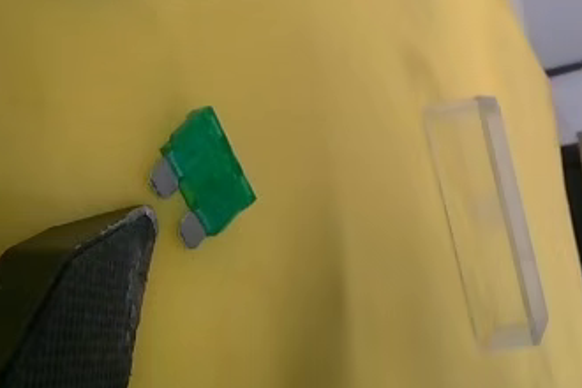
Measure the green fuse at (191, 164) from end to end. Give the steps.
Actual size ≈ 1.8 cm
Endpoints: (172, 130), (227, 227)
Size in the image = √((227 - 172)² + (227 - 130)²) = 112 px
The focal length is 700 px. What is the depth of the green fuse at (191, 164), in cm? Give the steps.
Depth = focal length × actual size / size in the image = 700 × 1.8 / 112 = 11.2 cm
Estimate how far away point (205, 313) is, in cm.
10.8
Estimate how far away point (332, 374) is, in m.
0.140
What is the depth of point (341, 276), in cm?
15.5
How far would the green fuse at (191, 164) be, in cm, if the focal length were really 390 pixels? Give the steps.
Depth = focal length × actual size / size in the image = 390 × 1.8 / 112 = 6.3 cm
